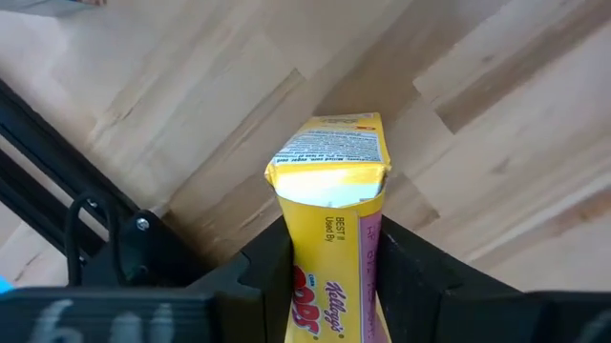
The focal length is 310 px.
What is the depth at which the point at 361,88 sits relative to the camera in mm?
198

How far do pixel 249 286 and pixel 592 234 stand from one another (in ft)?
0.84

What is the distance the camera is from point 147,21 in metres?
0.20

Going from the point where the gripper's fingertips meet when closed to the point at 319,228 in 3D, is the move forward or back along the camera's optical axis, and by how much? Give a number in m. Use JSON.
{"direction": "back", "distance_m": 0.026}

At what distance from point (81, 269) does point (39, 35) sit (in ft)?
0.58

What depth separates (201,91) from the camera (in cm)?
21.4

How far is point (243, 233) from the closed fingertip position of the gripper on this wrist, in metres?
0.16

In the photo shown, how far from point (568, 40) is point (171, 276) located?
12.01 inches

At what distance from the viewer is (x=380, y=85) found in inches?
7.68

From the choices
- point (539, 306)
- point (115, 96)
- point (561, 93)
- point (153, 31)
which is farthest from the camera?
point (115, 96)

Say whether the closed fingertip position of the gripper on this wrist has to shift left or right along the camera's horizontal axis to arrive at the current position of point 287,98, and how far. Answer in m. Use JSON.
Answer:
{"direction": "left", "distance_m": 0.023}

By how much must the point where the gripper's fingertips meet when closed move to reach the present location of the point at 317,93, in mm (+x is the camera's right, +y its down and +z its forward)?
(-4, -72, 93)

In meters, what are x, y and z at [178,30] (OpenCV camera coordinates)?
(-0.085, -0.094, 0.201)

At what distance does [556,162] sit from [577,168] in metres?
0.01

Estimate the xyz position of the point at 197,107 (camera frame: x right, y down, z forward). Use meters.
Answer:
(-0.078, -0.047, 0.218)

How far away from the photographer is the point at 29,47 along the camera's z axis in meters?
0.22

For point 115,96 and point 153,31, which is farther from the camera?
point 115,96

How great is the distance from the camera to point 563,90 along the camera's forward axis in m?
0.18

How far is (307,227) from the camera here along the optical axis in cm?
8.4

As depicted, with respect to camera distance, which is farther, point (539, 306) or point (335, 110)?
point (335, 110)

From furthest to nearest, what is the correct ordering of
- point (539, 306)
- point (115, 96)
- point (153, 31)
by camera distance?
point (115, 96) → point (153, 31) → point (539, 306)

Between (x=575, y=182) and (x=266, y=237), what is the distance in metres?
0.22

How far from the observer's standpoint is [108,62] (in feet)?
0.71

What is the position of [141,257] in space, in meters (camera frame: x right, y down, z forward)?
(-0.126, 0.064, 0.234)

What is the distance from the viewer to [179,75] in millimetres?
212

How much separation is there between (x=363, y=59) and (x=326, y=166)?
0.428 ft
